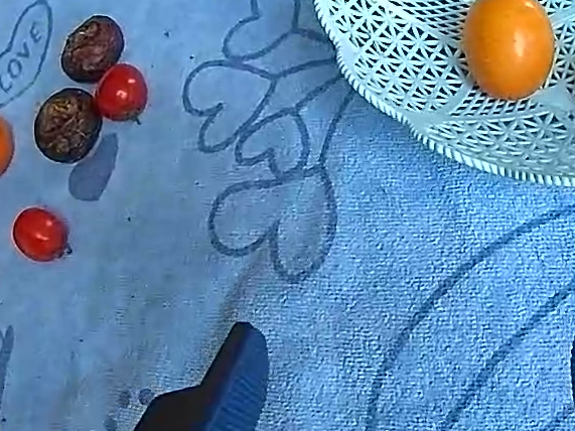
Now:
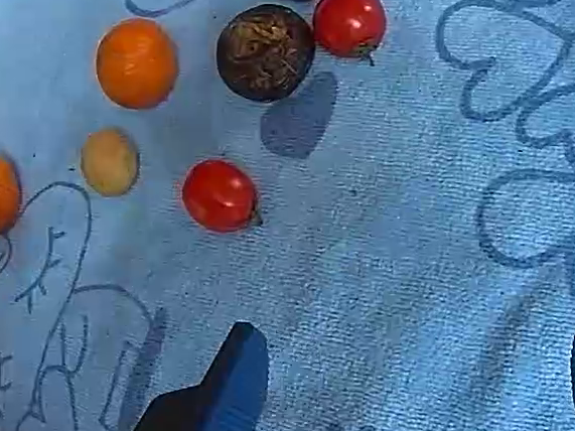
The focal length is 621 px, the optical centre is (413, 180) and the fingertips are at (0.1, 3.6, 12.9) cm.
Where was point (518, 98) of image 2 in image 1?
[237, 130]
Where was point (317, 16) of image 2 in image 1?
[99, 92]
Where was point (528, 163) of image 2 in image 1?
[243, 177]
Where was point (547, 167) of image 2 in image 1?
[256, 178]
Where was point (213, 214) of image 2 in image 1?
[38, 250]
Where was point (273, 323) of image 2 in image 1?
[80, 323]
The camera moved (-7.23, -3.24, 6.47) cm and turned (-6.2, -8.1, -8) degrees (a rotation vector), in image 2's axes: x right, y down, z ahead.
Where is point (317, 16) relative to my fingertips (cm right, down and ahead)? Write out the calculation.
Same point in image 1: (99, 92)
Lens distortion: too large to triangulate
Depth by eye ~ 23.2 cm
Right of the camera ~ -3.7 cm
Down from the camera ~ -6.3 cm
Offset = (right, down, depth) - fingertips = (-3.7, -6.3, 23.2) - (0.1, 3.6, 12.9) = (-3.8, -9.9, 10.3) cm
Would the fingertips close on that exact spot? no
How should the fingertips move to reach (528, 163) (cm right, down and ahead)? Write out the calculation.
Same point in image 1: (243, 177)
Lens distortion: small
With the camera's turn undone = (243, 177) rotated by (6.2, 8.1, 8) degrees = (340, 93)
Shift in x = 340 - 528 = -188 px
Pixels from centre = 340 - 413 = -73 px
Depth = (focal length * move right - pixels from centre * move ahead) / shift = (621 * (-7.23) - (-73) * 6.47) / (-188) = (-4489.83 - (-472.31)) / (-188) = -4017.52 / (-188) = 21.4 cm
Right of the camera = (x - centre x) * depth / focal length = (528 - 413) * 21.4 / 621 = 4.0 cm
Down from the camera = (y - centre y) * depth / focal length = (163 - 180) * 21.4 / 621 = -0.6 cm
Offset = (right, down, depth) - fingertips = (4.0, -0.6, 21.4) - (0.1, 3.6, 12.9) = (3.9, -4.2, 8.5) cm
Would the fingertips close on that exact spot? no
